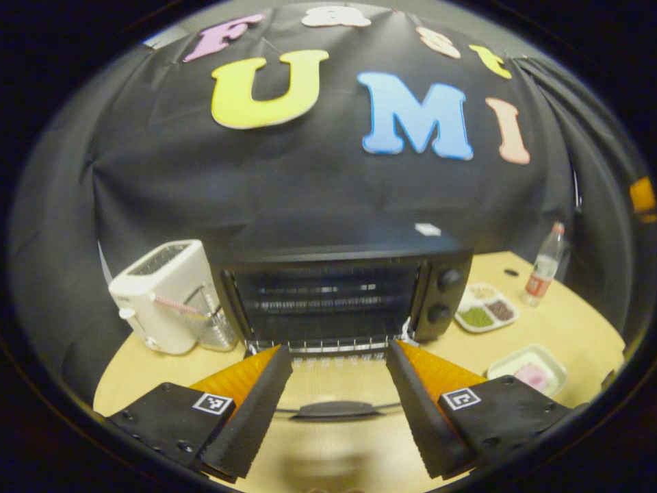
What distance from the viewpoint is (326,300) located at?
395 millimetres

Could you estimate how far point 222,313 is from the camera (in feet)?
1.033

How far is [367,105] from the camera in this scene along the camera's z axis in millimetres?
465

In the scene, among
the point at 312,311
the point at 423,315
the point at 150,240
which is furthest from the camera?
the point at 150,240

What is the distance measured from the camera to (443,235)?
0.992ft

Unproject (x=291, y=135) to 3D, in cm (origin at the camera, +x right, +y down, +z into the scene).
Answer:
(-9.6, -32.0, 48.4)

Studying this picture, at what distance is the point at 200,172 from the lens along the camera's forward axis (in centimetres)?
49.1

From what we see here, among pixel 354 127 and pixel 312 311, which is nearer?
pixel 312 311

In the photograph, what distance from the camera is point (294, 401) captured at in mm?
233

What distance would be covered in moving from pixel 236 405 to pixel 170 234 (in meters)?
0.677

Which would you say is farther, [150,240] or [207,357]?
[150,240]

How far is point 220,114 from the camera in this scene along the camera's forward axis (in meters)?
0.428

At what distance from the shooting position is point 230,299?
27.5cm

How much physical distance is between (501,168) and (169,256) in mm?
996

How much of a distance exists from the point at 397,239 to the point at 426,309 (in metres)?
0.128

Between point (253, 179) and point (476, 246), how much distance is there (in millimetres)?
746

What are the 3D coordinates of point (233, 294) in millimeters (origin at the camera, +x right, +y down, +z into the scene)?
(-132, 74, 274)

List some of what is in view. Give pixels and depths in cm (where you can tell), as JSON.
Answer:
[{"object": "plate", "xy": [512, 365]}, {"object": "black electric oven", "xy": [339, 300], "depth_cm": 39.5}, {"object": "door handle", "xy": [336, 409]}, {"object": "white toaster", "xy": [168, 294], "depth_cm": 28.5}]
